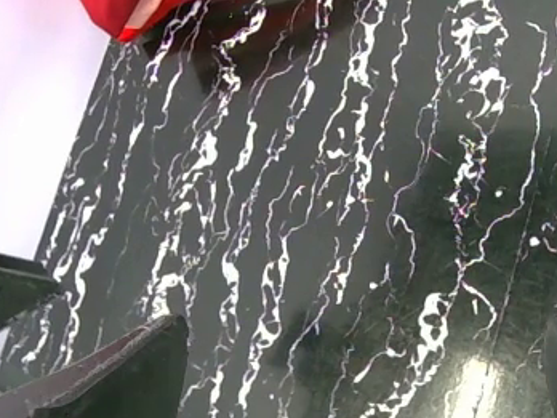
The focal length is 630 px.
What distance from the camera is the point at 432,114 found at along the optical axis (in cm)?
52.3

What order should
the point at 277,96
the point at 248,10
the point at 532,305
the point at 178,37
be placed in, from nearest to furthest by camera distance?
the point at 532,305 < the point at 277,96 < the point at 248,10 < the point at 178,37

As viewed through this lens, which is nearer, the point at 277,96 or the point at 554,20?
the point at 554,20

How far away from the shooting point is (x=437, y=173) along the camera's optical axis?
50.3 cm

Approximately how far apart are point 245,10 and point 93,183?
0.270 m

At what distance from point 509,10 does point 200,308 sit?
1.275 ft

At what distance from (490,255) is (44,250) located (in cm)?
56.0

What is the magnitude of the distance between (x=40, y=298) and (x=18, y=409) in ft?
1.113

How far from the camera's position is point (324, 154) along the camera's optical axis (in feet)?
1.908

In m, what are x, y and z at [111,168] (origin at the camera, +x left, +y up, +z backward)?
(0.191, 0.045, -0.767)

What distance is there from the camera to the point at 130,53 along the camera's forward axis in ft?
2.662

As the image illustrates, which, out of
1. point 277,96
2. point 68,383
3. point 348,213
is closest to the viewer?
point 68,383

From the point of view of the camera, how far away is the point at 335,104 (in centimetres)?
59.1

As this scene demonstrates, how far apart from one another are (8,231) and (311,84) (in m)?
0.447

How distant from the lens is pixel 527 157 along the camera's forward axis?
46.0cm

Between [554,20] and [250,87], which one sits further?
[250,87]

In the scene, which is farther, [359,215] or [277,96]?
[277,96]

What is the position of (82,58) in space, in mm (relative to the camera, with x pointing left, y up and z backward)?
(250, 193, -868)

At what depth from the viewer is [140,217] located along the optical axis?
27.97 inches

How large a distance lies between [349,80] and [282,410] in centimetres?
30.3

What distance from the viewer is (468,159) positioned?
19.30 inches

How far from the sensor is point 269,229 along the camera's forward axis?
0.594 m

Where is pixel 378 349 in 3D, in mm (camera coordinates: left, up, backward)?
(-80, -112, -489)
